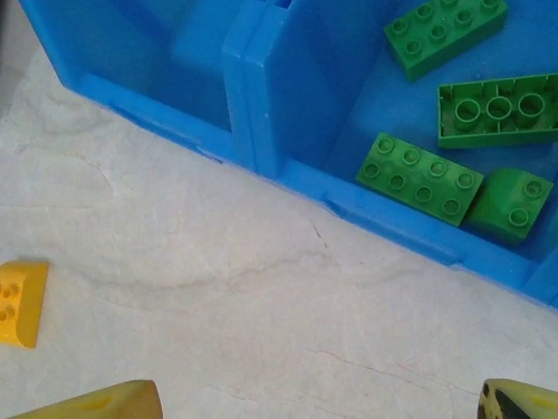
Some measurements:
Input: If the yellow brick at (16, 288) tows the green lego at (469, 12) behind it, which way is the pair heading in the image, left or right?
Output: Left.
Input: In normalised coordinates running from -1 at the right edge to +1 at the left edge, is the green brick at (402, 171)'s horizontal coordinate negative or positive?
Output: Negative.
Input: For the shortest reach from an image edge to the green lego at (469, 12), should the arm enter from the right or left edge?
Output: Right.
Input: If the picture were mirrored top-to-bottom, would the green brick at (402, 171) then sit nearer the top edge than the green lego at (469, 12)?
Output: Yes.
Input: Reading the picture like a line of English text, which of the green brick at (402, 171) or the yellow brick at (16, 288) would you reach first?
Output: The yellow brick.
